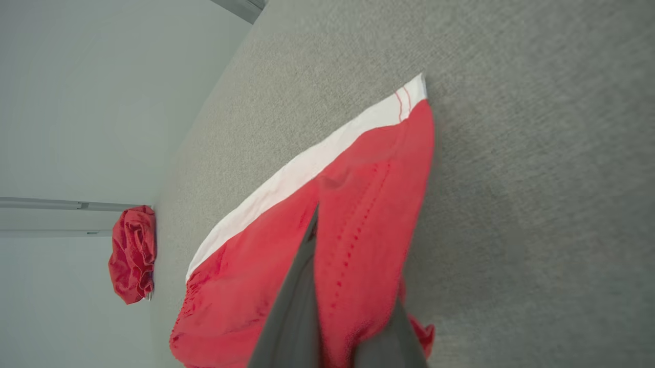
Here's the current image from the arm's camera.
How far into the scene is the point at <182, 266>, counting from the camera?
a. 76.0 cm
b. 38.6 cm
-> b. 38.6 cm
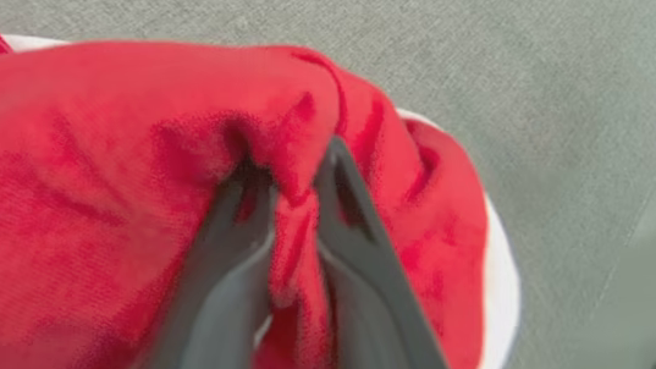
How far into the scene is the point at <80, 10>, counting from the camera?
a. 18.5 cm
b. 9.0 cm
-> a. 18.5 cm
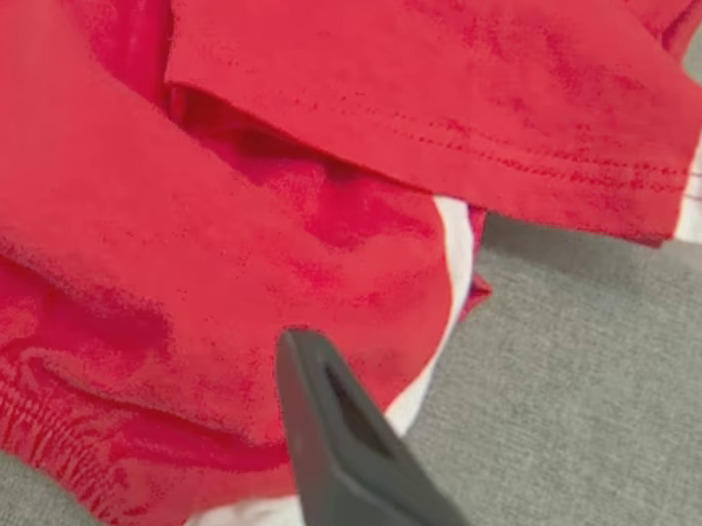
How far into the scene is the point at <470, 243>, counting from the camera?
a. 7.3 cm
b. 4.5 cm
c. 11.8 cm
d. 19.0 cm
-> d. 19.0 cm
